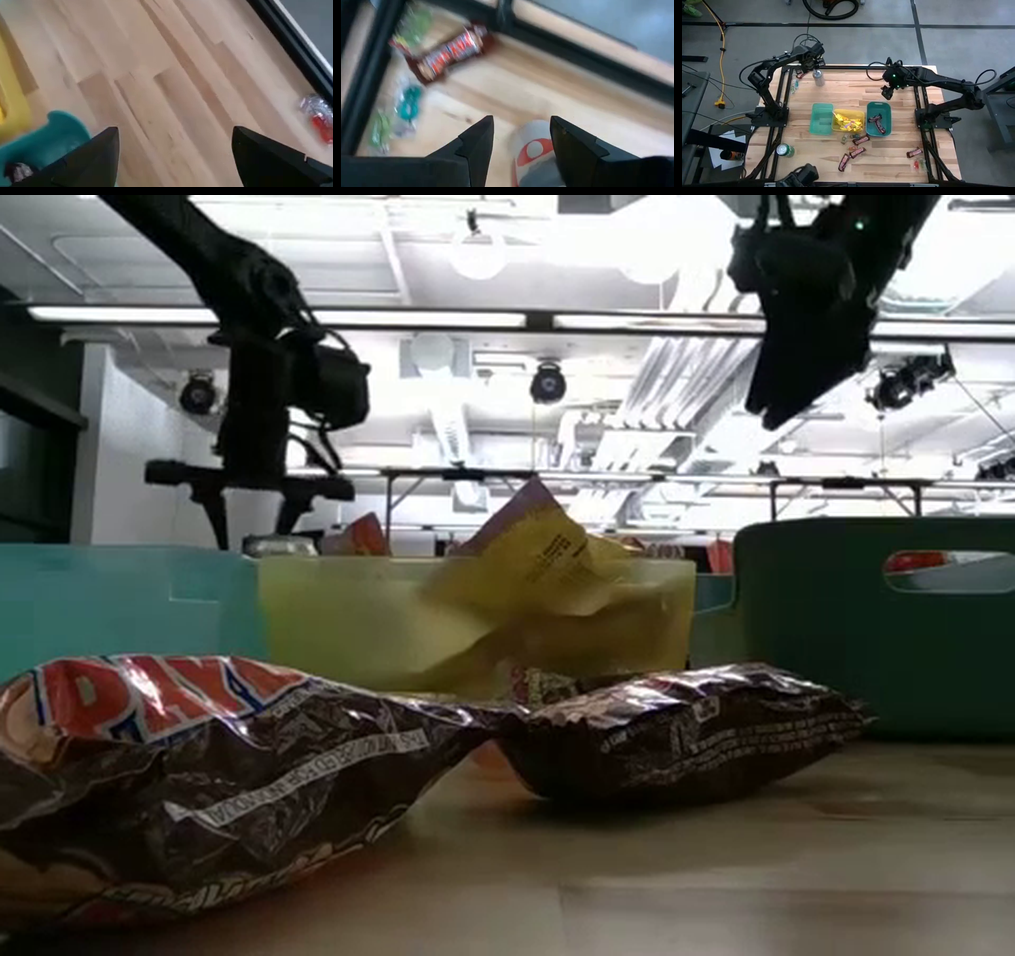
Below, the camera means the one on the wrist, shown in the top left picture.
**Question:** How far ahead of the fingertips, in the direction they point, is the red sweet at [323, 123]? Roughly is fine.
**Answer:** 0.19 m or so.

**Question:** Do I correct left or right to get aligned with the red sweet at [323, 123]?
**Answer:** Pretty sure it's right.

